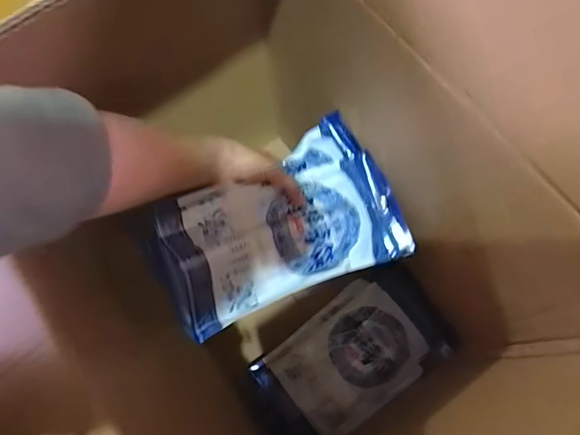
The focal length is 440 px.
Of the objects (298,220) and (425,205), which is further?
(425,205)

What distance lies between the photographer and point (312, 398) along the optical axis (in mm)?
711

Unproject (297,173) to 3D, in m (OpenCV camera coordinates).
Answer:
(0.009, -0.054, 0.547)

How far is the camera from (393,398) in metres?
0.731

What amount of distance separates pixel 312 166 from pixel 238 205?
0.118 m

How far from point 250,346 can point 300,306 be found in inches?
4.42

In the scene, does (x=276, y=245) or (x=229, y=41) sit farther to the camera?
(x=229, y=41)

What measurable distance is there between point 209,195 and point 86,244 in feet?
0.505

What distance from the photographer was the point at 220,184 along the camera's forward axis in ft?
1.645

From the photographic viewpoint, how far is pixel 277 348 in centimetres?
75.5

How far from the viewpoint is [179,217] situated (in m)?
0.468

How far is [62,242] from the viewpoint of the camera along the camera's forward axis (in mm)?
486

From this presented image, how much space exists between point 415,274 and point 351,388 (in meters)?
0.215

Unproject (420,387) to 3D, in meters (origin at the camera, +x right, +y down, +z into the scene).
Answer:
(0.215, 0.280, 0.727)

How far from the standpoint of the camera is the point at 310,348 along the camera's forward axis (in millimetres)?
727

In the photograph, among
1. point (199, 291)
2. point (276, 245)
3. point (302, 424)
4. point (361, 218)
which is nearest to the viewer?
point (199, 291)

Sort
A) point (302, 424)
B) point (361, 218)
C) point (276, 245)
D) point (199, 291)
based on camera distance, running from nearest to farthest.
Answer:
point (199, 291) < point (276, 245) < point (361, 218) < point (302, 424)

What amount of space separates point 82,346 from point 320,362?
1.211ft

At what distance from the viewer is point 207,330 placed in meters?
0.452

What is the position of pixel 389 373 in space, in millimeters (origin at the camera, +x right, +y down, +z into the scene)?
(160, 252, 712)

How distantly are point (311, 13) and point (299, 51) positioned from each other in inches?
2.51

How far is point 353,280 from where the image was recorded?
78.5 centimetres

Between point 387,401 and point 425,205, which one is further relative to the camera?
point 387,401
